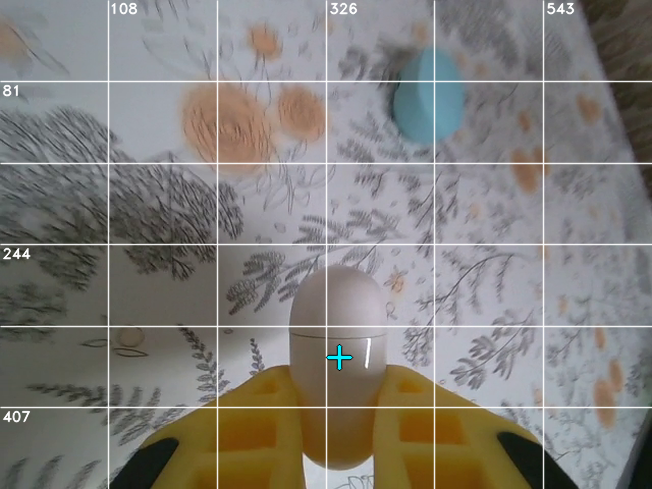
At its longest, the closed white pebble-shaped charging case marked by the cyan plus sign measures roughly 4.2 cm.
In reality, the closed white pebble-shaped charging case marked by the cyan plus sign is 2.0 cm wide.
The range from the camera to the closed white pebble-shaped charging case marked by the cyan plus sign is 7.7 cm.
